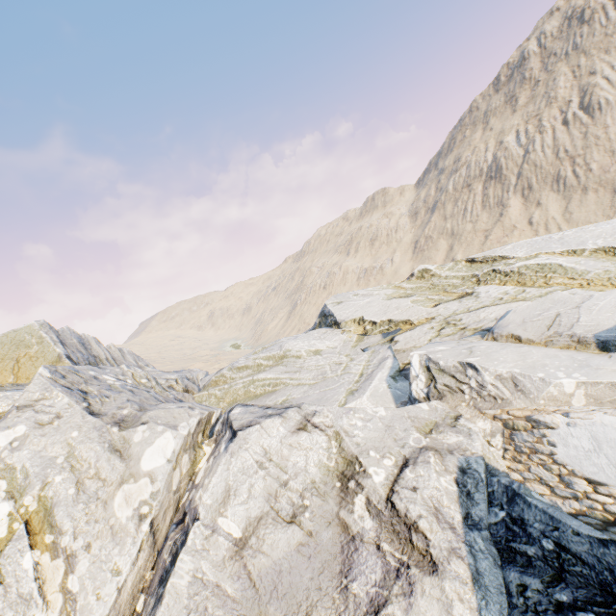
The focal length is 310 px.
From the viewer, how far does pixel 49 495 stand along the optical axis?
5.52 m

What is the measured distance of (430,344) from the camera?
29.9 ft

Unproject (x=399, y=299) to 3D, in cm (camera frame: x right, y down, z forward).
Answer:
(454, -40, 1521)

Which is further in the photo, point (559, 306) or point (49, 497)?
point (559, 306)

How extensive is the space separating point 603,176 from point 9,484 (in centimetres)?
5539

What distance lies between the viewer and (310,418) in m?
6.58

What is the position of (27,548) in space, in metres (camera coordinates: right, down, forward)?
(-4.49, 3.85, 4.93)

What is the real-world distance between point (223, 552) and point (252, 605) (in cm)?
82

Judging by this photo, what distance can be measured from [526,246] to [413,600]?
15.4 m

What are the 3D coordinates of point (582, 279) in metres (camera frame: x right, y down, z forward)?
(10.78, -1.11, 12.08)

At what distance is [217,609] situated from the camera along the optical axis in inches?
181

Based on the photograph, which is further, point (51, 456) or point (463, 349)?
point (463, 349)

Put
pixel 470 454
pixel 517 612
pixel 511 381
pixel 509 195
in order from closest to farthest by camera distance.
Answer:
pixel 517 612, pixel 470 454, pixel 511 381, pixel 509 195

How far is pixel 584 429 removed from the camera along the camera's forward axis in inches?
211

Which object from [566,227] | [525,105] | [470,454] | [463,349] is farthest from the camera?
[525,105]

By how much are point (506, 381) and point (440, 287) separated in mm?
9766

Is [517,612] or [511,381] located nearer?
[517,612]

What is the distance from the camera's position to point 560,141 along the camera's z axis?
45031 mm

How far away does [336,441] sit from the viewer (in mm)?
6207

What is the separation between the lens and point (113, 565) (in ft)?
15.5

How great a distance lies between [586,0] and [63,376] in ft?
305

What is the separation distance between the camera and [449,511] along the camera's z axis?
16.2ft

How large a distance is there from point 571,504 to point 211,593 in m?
6.64
